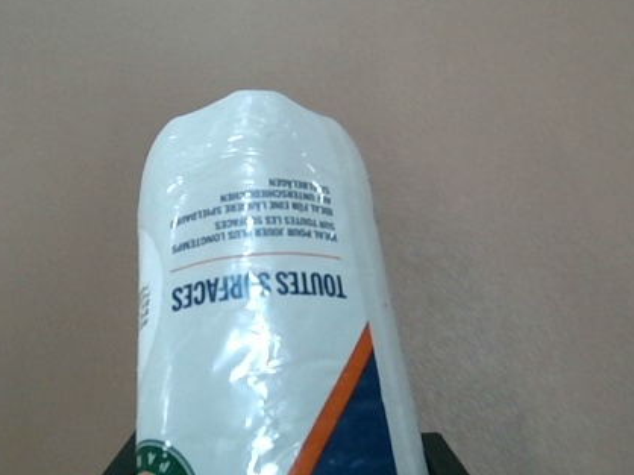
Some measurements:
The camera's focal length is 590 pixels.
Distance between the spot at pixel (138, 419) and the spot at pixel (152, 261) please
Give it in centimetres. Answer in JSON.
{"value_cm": 3}
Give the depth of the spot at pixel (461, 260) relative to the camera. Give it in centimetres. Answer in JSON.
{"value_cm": 21}
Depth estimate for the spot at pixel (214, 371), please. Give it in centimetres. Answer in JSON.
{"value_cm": 11}
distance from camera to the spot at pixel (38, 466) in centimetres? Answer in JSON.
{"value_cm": 20}
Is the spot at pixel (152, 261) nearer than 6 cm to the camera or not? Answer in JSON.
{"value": false}
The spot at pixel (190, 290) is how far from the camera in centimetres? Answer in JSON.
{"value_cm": 12}
